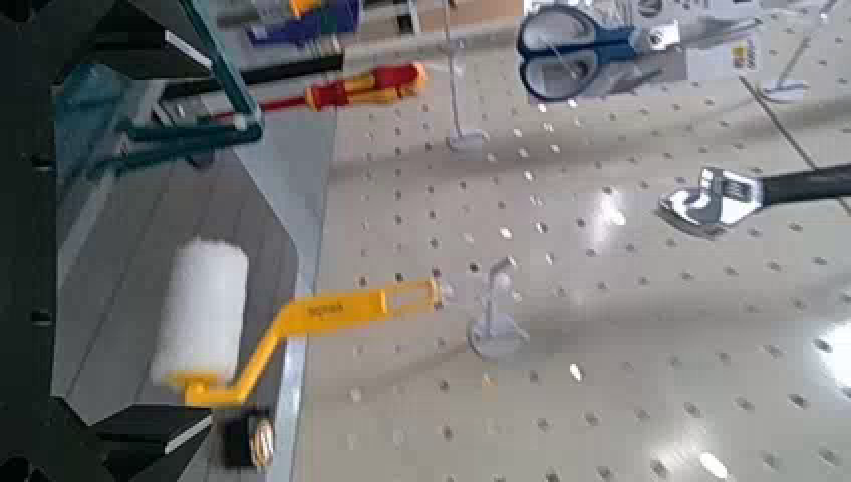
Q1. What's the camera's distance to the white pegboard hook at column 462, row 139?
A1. About 41.4 centimeters.

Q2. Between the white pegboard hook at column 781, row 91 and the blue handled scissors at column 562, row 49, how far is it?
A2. Roughly 21.9 centimeters.

